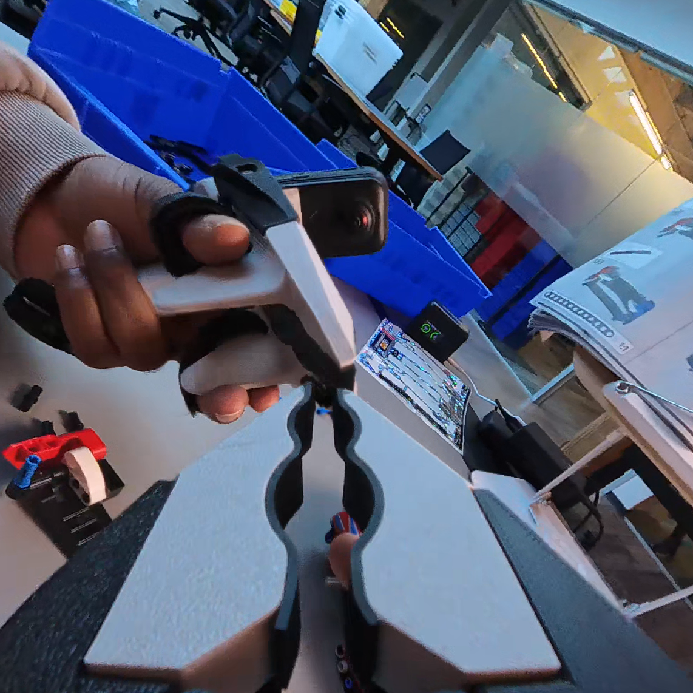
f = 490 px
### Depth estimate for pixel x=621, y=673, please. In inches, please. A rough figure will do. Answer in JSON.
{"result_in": 2}

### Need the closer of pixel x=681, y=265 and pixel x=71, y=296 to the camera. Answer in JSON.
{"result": "pixel x=71, y=296"}

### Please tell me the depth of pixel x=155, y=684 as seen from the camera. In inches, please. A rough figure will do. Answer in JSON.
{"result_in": 2}

